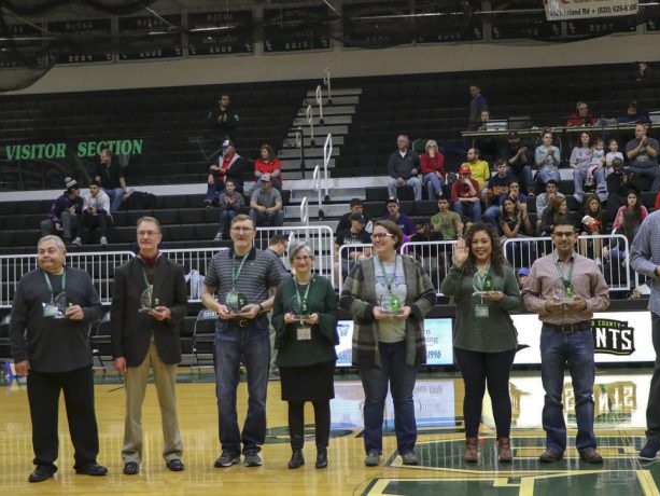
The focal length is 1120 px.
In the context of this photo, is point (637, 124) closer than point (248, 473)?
No

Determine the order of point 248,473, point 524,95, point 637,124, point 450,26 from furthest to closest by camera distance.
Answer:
point 524,95, point 637,124, point 450,26, point 248,473

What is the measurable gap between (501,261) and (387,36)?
8.10 m

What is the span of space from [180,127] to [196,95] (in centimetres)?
200

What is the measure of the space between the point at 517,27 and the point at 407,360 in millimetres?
9785

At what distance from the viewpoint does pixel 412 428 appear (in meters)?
7.81

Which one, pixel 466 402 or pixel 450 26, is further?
pixel 450 26

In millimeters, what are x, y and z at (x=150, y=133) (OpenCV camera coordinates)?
(-3384, -2159, 21127)

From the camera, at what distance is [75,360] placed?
25.6 feet

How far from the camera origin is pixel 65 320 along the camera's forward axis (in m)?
7.79

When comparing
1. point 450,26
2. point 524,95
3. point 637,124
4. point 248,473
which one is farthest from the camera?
point 524,95

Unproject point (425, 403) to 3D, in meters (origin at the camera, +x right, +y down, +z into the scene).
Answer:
(0.96, 1.56, 11.19)

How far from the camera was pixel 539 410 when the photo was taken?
408 inches

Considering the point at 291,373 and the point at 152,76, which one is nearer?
the point at 291,373

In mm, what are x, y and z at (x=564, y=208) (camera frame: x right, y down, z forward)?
(3120, -522, 14841)

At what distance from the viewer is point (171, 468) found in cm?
791

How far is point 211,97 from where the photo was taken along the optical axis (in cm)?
2484

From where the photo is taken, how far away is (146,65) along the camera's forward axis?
26093 millimetres

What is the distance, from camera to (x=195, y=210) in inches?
754

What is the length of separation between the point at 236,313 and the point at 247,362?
40 cm

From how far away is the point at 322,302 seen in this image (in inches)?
311

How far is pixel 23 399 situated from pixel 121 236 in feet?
20.9

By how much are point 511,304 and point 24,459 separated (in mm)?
3887
